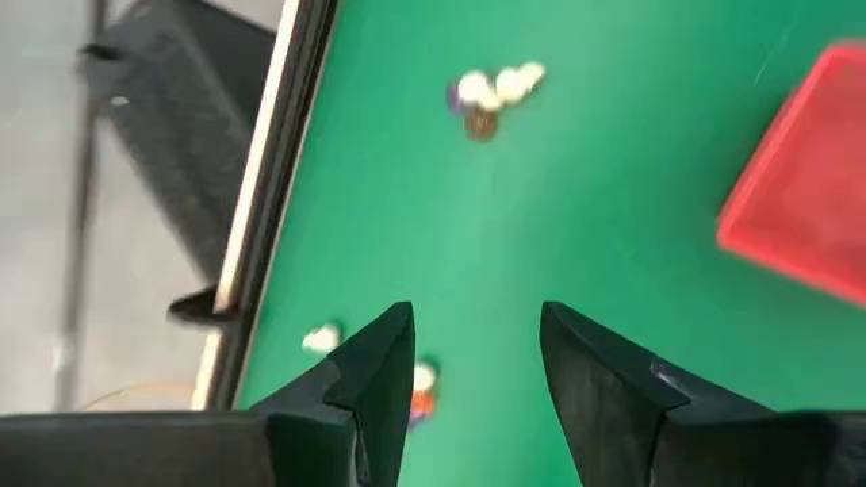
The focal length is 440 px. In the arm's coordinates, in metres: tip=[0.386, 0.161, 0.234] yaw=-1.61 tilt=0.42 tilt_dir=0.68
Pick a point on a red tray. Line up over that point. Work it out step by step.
Red tray: pixel (792, 222)
Where the gripper would land: (539, 261)
Gap right in the picture ≈ 0.166 m
Gap up in the picture ≈ 0.030 m
Picture right, in the arm's axes = (cos(yaw), sin(yaw)) = (cos(-1.61), sin(-1.61)) = (-0.039, -0.999)
Picture up, in the arm's axes = (-sin(yaw), cos(yaw)) = (0.999, -0.039)
Move = gap right × picture right + gap up × picture up = 0.166 × (-0.039, -0.999) + 0.030 × (0.999, -0.039) = (0.023, -0.167) m
New position = tip + move = (0.386, 0.161) + (0.023, -0.167) = (0.409, -0.006) m
Length of the move = √(0.023² + (-0.167)²) = 0.169 m
Lined up already (within 0.02 m)? 0.169 ≥ 0.02, so no
